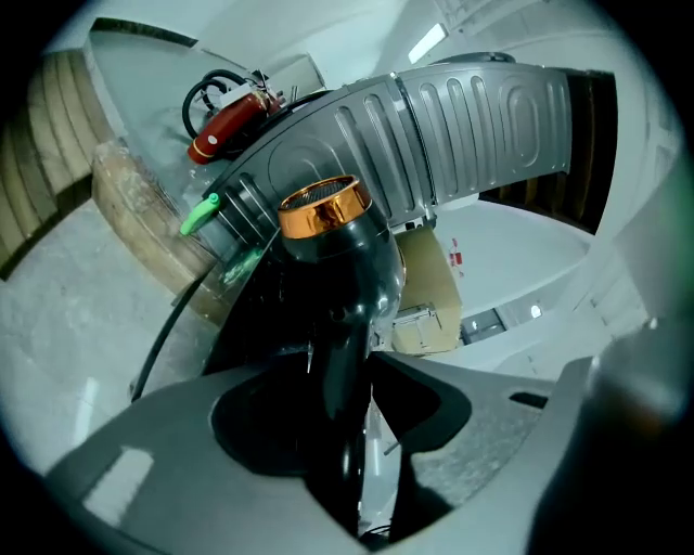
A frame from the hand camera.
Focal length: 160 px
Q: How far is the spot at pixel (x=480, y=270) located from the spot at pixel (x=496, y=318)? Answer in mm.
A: approx. 3518 mm
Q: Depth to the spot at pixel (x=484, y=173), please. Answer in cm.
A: approx. 44 cm
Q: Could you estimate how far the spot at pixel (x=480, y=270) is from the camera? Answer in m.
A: approx. 1.12 m
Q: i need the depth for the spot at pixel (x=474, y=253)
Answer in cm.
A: approx. 125 cm
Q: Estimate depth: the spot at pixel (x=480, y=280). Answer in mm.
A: approx. 1073 mm
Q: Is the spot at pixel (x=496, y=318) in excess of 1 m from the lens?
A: yes
